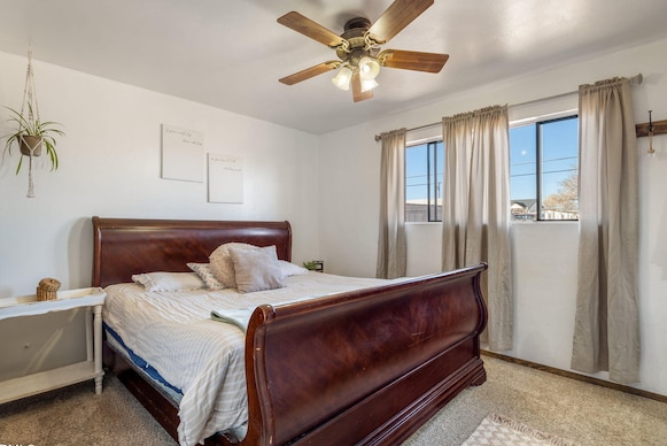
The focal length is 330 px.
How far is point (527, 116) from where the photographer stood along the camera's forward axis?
10.1ft

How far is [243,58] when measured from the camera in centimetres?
259

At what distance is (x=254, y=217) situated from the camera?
13.3 ft

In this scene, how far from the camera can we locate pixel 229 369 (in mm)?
1334

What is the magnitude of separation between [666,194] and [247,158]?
382 centimetres

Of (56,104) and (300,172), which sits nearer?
(56,104)

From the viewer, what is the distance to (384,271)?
3.96 m

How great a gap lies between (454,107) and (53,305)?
154 inches

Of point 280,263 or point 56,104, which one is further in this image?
point 280,263

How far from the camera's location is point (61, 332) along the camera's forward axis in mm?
2633

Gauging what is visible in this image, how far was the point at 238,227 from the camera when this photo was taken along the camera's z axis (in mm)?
3699

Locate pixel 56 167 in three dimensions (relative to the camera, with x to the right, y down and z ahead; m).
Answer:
(-2.29, -0.46, 2.62)

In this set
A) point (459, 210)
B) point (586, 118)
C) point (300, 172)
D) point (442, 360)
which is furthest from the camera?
point (300, 172)

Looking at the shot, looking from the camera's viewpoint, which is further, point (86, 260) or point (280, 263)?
point (280, 263)

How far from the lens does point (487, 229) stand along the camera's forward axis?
125 inches

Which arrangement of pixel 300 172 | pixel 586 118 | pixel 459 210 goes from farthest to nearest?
pixel 300 172 → pixel 459 210 → pixel 586 118

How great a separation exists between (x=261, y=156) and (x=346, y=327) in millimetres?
3067

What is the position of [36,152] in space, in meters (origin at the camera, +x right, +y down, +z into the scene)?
(-2.21, -0.52, 2.35)

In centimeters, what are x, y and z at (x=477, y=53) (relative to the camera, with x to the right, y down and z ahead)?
(111, -131, 261)

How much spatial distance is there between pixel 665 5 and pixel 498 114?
1.19 m

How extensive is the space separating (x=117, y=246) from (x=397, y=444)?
2.68 m

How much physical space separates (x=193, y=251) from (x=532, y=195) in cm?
332

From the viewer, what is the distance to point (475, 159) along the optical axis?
10.7ft
